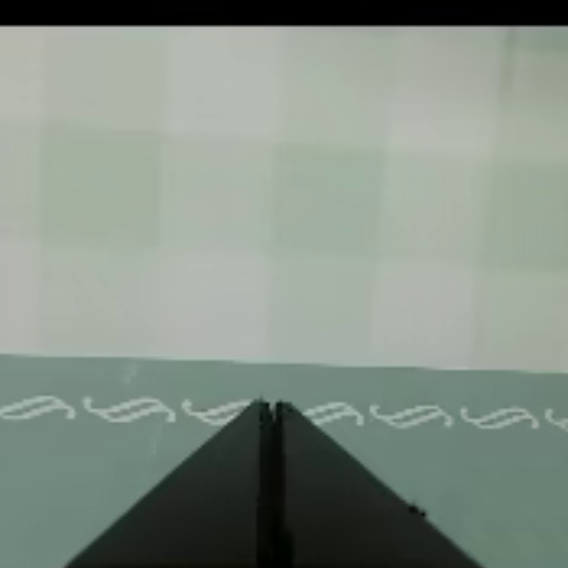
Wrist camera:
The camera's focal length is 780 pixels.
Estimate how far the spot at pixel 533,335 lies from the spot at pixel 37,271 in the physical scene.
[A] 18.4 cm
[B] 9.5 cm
A
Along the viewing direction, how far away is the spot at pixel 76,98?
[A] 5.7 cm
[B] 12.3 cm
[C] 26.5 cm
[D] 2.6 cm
C
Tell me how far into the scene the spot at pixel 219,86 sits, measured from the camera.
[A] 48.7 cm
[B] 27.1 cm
B
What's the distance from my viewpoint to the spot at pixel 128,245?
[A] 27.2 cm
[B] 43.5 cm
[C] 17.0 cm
A
